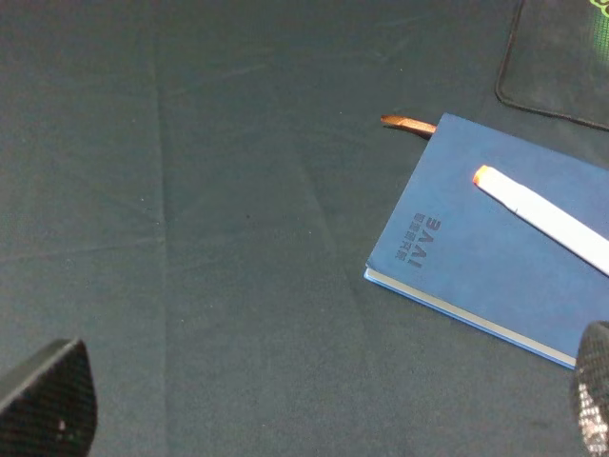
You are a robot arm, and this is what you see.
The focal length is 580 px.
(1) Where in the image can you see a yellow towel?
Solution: Not in the image.
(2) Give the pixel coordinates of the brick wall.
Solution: Brick wall not found.
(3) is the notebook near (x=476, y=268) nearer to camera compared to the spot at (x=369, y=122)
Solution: Yep.
